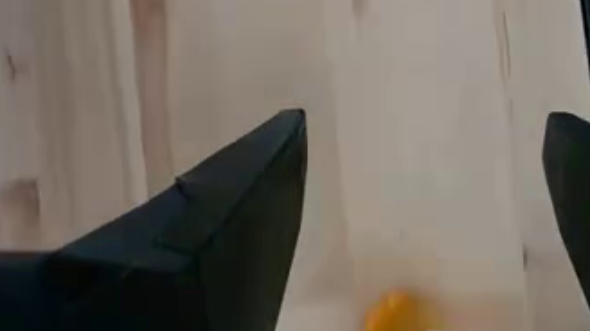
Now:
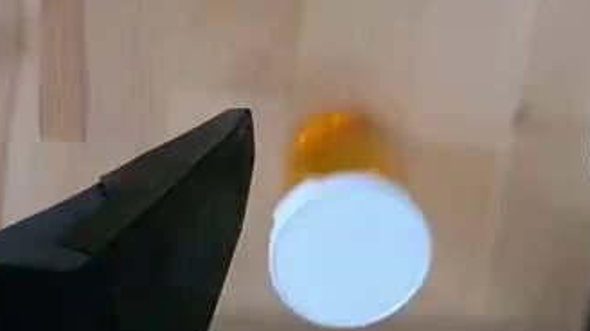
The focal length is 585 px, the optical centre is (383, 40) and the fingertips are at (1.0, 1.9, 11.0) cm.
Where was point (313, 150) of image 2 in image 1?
[384, 329]
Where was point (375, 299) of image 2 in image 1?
out of view
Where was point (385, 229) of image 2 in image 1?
out of view
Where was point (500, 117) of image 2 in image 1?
[513, 262]
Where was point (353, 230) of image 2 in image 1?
out of view
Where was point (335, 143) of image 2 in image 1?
[398, 319]
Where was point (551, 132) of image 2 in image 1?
[547, 264]
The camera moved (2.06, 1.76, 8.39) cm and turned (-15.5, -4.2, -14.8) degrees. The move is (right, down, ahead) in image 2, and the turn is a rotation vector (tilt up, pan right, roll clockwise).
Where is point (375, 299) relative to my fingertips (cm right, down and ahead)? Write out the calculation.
Same point in image 1: out of view, so can't triangulate
Estimated depth ≈ 20.6 cm
Right of the camera = (x - centre x) * depth / focal length = (375 - 383) * 20.6 / 585 = -0.3 cm
Down from the camera = (y - centre y) * depth / focal length = (299 - 40) * 20.6 / 585 = 9.1 cm
From the fingertips = (right, down, depth) - fingertips = (-0.3, 9.1, 20.6) - (1.0, 1.9, 11.0) = (-1.3, 7.2, 9.6) cm
Is that point where the fingertips would close? no
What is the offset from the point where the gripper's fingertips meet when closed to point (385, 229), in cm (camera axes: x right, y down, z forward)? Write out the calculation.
Same point in image 1: out of view, so can't triangulate
Estimated depth ≈ 20.0 cm
Right of the camera = (x - centre x) * depth / focal length = (385 - 383) * 20.0 / 585 = 0.1 cm
Down from the camera = (y - centre y) * depth / focal length = (229 - 40) * 20.0 / 585 = 6.5 cm
From the fingertips = (right, down, depth) - fingertips = (0.1, 6.5, 20.0) - (1.0, 1.9, 11.0) = (-0.9, 4.6, 9.0) cm
Is that point where the fingertips would close? no
